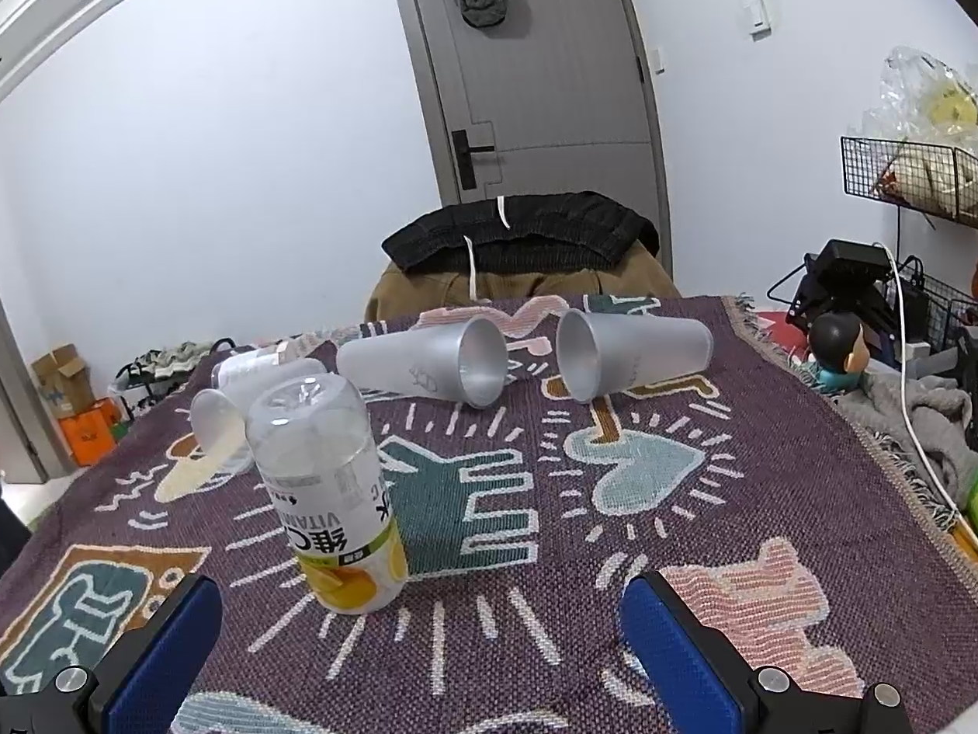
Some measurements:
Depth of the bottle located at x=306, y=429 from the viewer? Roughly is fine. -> Roughly 22 centimetres.
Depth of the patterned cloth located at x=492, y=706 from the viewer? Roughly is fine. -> Roughly 20 centimetres.
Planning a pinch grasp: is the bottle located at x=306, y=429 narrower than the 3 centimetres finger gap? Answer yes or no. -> No.
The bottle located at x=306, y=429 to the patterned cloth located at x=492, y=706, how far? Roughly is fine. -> Roughly 16 centimetres.
